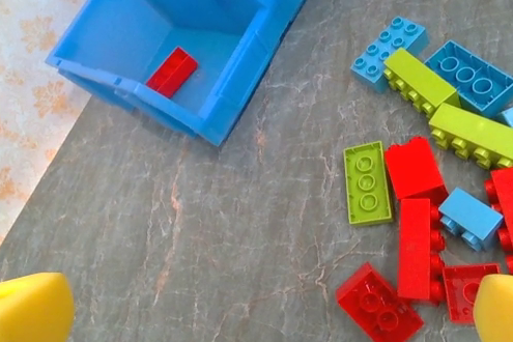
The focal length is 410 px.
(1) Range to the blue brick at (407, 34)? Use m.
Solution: Maybe 0.346 metres.
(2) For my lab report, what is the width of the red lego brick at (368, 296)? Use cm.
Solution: 3.2 centimetres, roughly.
